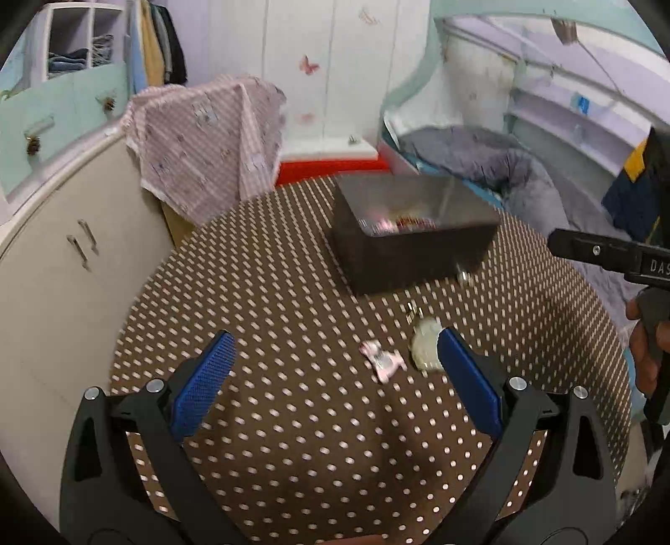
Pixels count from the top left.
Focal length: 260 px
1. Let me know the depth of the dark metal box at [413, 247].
Approx. 192 mm.
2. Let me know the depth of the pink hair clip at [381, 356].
Approx. 173 mm.
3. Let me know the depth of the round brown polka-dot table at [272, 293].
Approx. 214 mm.
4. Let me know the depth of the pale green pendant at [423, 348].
Approx. 172 mm.
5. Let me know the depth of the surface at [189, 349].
Approx. 167 mm.
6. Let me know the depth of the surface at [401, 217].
Approx. 291 mm.
